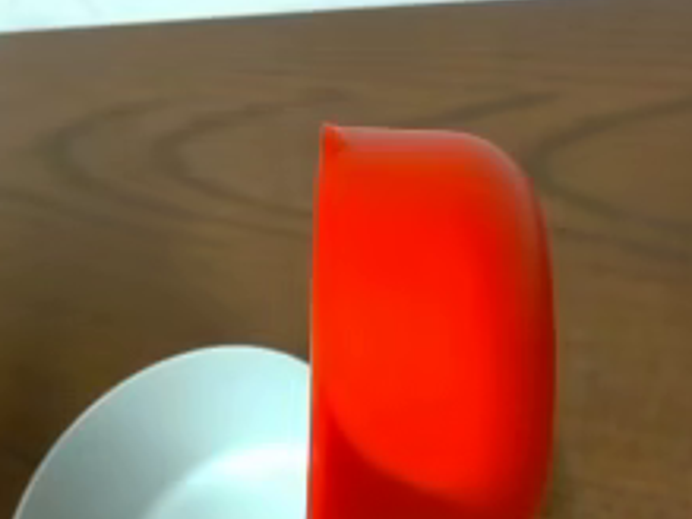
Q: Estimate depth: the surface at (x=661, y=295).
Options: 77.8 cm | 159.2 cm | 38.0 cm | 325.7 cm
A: 38.0 cm
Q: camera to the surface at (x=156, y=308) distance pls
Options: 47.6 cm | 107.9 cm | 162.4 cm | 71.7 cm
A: 47.6 cm
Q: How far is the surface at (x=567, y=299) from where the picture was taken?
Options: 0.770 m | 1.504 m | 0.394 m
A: 0.394 m
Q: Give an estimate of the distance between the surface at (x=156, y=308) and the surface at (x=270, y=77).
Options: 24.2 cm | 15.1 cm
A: 15.1 cm
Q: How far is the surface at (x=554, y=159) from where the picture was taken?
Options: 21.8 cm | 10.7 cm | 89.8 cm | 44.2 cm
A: 44.2 cm
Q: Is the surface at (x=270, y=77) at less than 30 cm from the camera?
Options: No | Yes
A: No
